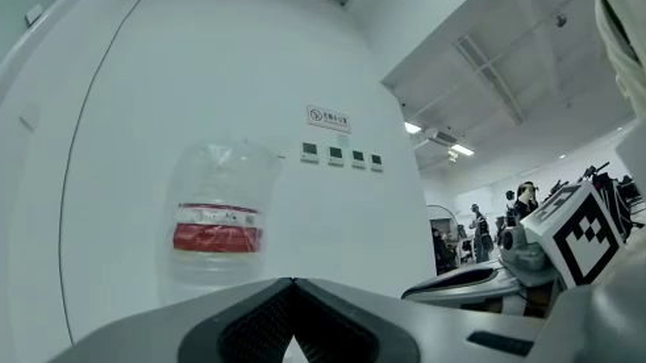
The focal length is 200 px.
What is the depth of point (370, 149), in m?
1.10
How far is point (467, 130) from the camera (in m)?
4.50
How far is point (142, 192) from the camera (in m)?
0.57
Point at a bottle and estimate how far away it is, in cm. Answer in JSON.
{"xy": [217, 226], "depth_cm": 40.3}
